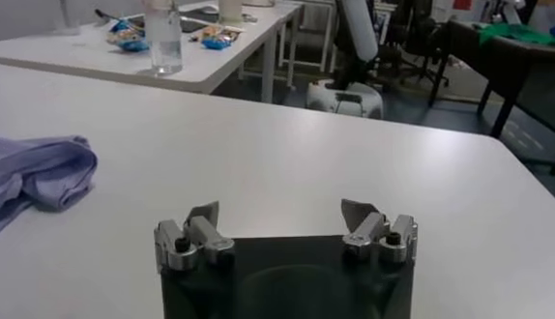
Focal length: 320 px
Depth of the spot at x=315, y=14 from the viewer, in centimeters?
463.6
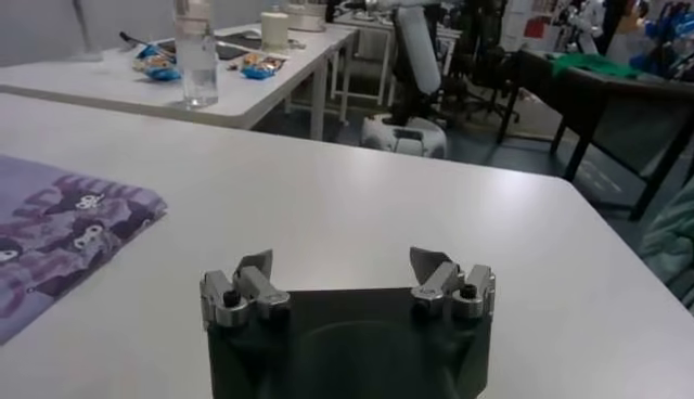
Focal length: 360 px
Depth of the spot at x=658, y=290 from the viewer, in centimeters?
37.1
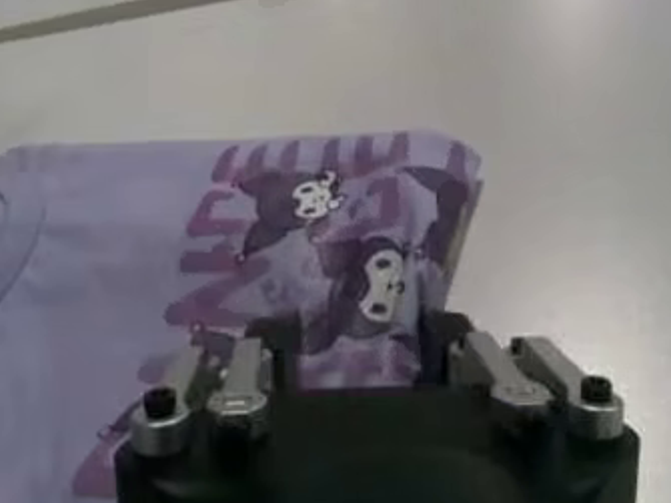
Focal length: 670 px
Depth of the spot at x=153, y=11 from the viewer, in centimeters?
63.9
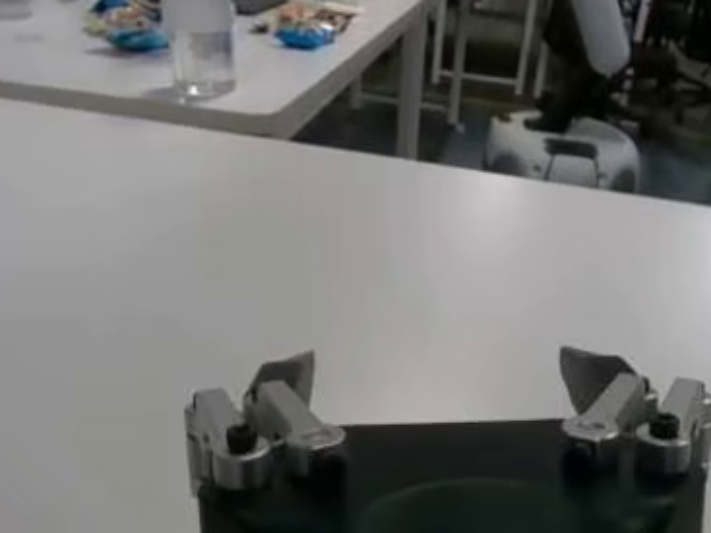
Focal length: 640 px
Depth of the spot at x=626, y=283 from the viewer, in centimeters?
43.8
